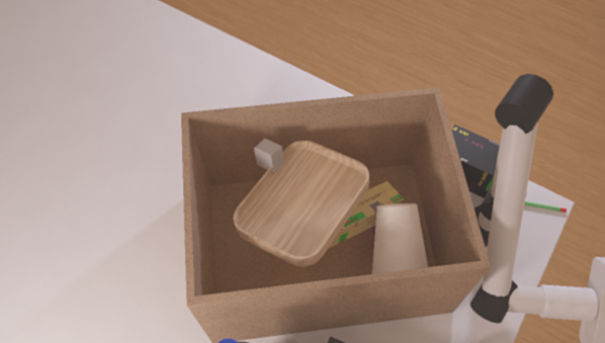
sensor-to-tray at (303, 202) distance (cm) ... 85
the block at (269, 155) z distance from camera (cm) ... 86
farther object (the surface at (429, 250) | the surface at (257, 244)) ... surface at (429, 250)
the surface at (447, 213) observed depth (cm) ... 87
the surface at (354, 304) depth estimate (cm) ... 81
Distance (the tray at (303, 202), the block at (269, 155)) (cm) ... 9
